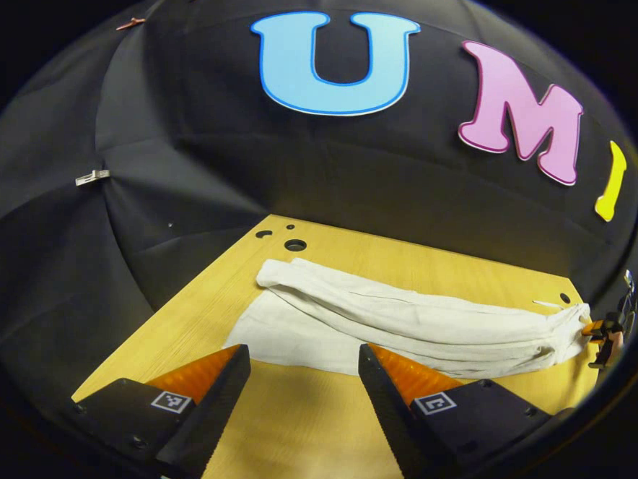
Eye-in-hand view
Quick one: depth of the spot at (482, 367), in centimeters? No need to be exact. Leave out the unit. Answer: 24
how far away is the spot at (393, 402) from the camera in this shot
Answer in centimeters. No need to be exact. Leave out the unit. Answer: 8
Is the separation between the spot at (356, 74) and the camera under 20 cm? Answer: Nope.
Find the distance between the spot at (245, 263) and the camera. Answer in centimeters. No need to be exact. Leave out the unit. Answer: 49
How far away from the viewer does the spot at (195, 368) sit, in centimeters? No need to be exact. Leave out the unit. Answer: 10
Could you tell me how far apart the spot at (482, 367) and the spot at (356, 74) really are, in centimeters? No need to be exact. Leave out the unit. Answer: 61
